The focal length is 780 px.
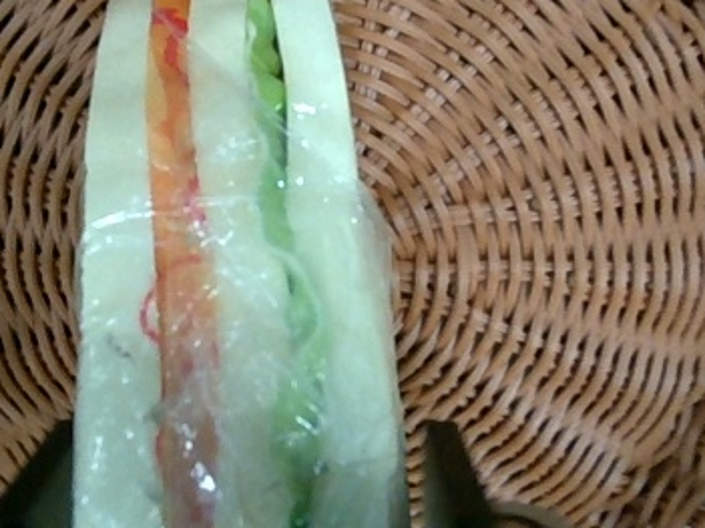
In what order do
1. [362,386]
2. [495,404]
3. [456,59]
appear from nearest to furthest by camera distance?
[362,386], [456,59], [495,404]

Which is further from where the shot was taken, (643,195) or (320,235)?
(643,195)

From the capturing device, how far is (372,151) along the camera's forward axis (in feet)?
0.62

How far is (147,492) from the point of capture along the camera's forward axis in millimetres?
109

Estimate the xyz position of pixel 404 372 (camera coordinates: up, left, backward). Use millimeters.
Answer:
(-27, -13, -203)

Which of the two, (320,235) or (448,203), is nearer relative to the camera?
(320,235)

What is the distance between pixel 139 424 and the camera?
0.372 feet

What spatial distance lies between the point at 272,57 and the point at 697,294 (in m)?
0.12

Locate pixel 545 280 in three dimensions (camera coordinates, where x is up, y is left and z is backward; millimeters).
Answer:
(-4, -47, -194)

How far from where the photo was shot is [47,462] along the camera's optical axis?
0.14 metres

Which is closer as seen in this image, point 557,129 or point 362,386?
point 362,386

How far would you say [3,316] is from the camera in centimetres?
20.4

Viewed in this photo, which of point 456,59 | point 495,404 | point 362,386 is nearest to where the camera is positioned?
point 362,386

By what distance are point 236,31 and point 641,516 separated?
0.16 m

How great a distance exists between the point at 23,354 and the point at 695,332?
0.572ft

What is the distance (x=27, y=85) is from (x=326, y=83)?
0.09 m

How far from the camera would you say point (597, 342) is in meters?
0.20

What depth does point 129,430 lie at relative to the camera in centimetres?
11.3

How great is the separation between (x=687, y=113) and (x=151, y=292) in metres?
0.13

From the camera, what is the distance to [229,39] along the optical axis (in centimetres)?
14.8

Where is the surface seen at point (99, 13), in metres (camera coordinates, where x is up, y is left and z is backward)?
(0.061, 0.061, -0.182)

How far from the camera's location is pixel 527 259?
0.639 feet

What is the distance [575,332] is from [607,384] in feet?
0.06
